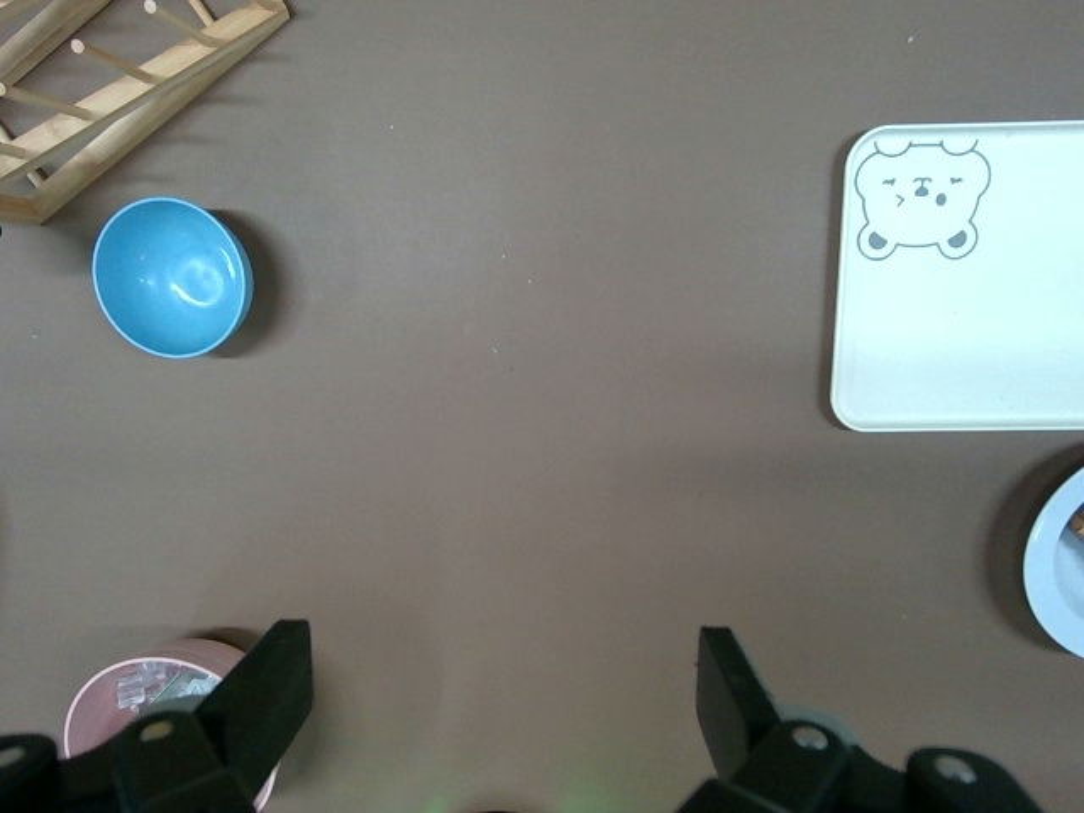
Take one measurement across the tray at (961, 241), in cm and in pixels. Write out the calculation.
Real size ≈ 26.9 cm
Opposite edges: (957, 124), (957, 429)
Size in pixels = 429 - 124 = 305 px
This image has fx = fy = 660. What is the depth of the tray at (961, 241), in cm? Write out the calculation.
Distance from the camera = focal length * real size / size in pixels = 660 * 26.9 / 305 = 58.2 cm
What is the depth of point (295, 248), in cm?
60.1
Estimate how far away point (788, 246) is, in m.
0.585
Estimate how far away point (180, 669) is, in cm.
63.7
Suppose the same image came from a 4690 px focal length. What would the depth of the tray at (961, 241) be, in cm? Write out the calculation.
Distance from the camera = focal length * real size / size in pixels = 4690 * 26.9 / 305 = 413.6 cm
